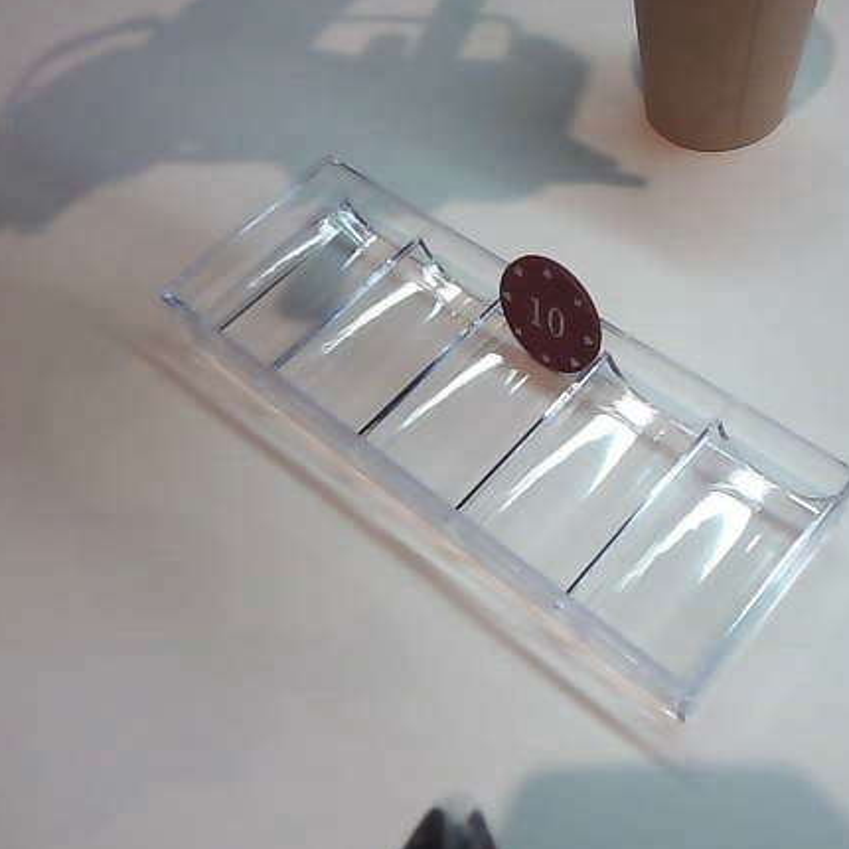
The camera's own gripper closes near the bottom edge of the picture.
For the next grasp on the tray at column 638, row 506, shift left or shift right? Right.
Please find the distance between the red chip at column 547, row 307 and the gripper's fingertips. Around 18.9cm.
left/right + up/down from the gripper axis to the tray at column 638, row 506 3.5cm right; 6.4cm down.
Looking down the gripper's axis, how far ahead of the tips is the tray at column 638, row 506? Around 15.2cm.
